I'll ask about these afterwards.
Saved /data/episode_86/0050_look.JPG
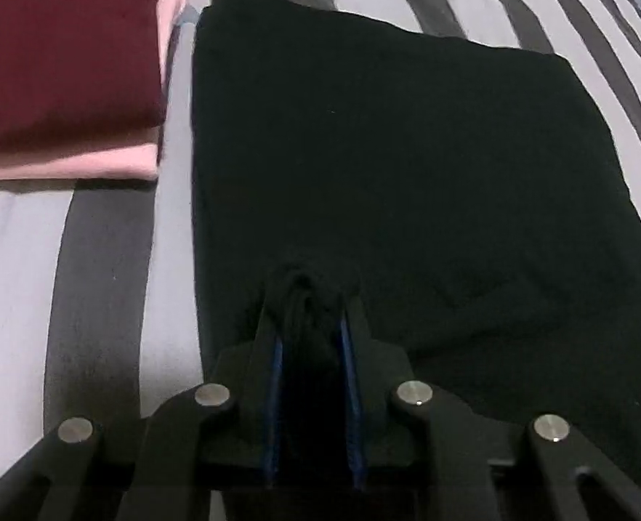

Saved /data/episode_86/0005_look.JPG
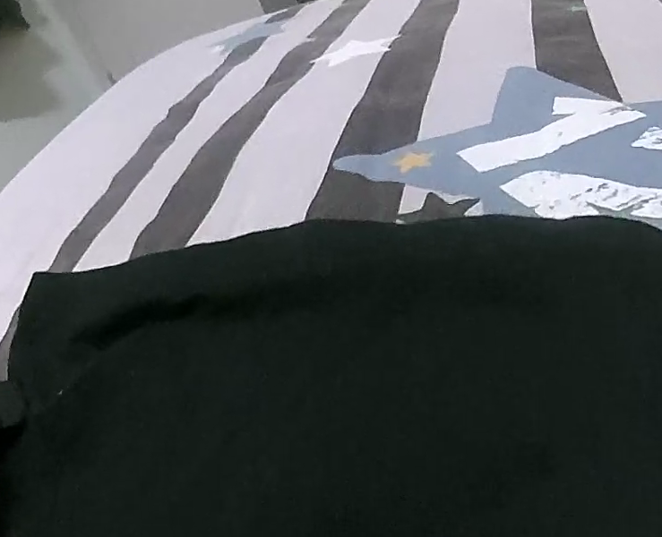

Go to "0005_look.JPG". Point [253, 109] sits 37 cm from the camera.
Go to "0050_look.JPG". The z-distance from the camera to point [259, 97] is 21 cm.
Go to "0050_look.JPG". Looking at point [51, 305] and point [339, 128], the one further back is point [339, 128].
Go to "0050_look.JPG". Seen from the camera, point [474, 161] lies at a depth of 20 cm.
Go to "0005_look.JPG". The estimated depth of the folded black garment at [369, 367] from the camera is 15 cm.
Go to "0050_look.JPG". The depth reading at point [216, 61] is 21 cm.
